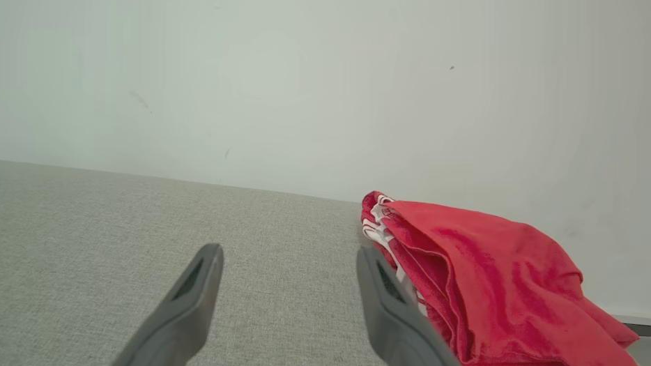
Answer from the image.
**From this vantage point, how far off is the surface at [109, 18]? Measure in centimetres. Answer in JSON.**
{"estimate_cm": 54.1}

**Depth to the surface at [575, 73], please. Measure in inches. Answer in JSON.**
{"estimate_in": 24.8}

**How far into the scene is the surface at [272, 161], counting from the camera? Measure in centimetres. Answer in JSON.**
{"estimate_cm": 64.5}

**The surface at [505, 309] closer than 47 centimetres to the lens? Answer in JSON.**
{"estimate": true}

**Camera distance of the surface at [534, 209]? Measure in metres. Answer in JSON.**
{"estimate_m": 0.724}

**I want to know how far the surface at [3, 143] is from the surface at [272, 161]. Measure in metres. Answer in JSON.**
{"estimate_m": 0.529}

